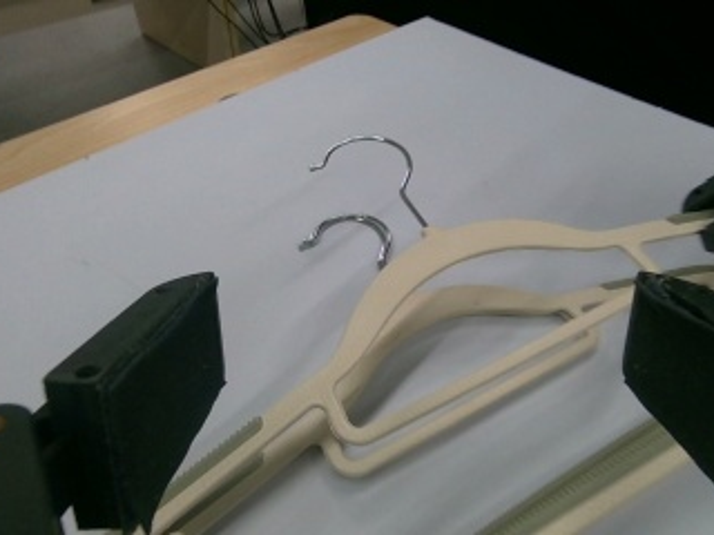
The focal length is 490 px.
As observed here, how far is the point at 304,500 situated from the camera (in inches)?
7.89

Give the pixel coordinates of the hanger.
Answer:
(480, 239)

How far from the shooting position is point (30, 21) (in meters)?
1.163

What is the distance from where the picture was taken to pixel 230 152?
361 millimetres

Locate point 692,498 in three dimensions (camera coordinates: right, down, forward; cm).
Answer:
(14.5, 10.0, 20.2)

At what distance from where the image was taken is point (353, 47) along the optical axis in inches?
19.16

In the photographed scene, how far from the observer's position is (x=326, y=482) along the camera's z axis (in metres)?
0.205

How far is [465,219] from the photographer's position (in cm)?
32.0

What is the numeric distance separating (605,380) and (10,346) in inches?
11.83

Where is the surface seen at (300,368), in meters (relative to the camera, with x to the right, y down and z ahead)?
(-0.028, 0.050, 0.242)

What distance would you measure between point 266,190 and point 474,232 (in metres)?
0.166

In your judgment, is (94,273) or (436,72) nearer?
(94,273)

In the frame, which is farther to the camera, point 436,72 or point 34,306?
point 436,72

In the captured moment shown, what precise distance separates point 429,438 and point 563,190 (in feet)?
0.706

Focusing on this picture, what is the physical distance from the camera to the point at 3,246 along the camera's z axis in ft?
0.959

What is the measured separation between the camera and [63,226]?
30.5cm

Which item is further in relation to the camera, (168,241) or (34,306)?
(168,241)

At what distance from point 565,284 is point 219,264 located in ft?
0.673
